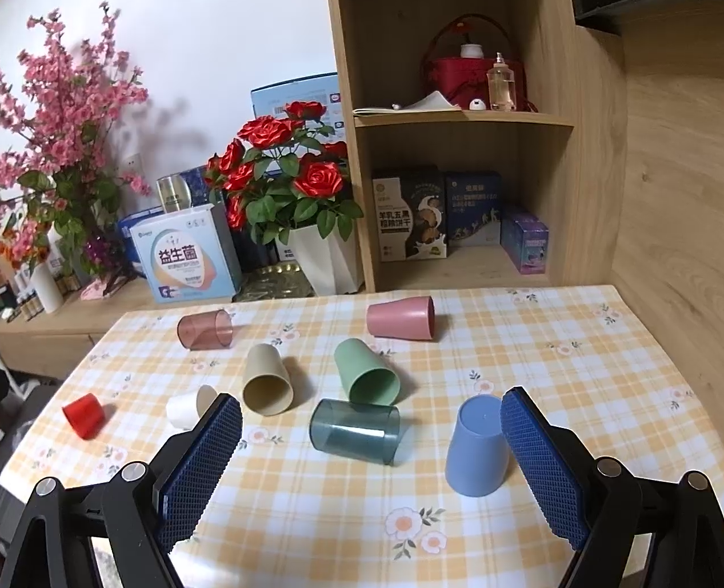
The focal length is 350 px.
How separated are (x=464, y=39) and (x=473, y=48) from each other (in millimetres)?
56

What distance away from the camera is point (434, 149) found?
88.5 cm

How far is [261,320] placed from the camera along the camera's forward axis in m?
0.696

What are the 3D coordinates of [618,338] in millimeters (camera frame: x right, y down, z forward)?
(450, 75, 500)

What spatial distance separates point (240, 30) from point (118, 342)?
90.2cm

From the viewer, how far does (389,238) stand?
0.885 m

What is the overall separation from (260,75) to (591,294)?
1.008 meters

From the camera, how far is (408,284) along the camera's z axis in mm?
804

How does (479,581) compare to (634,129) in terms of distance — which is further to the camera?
(634,129)

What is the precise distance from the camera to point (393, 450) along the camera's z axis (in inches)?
14.91

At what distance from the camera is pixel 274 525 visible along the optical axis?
31.7cm

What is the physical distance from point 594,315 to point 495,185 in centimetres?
44.7

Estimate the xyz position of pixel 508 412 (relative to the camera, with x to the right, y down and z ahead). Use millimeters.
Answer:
(48, 39, 105)

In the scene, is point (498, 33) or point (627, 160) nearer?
point (627, 160)

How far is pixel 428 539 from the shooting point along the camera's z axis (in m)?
0.288

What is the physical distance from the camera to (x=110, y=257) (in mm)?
1027

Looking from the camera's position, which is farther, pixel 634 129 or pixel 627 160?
pixel 627 160
